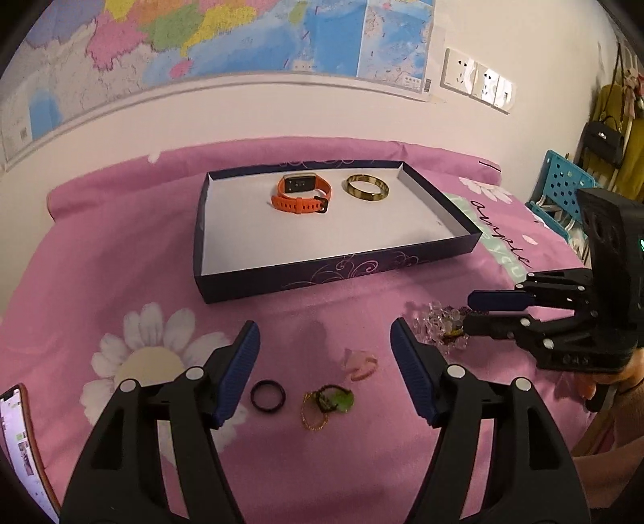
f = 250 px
the spot at pixel column 298, row 127 further from lens than the spot at pixel column 217, row 350
(yes/no) -> yes
Who is nearer to the camera, the green pendant or the spot at pixel column 513, row 188? -> green pendant
I'm wondering how far the spot at pixel column 219, row 122 is from the spot at pixel column 404, row 243. Measure in mm. -> 324
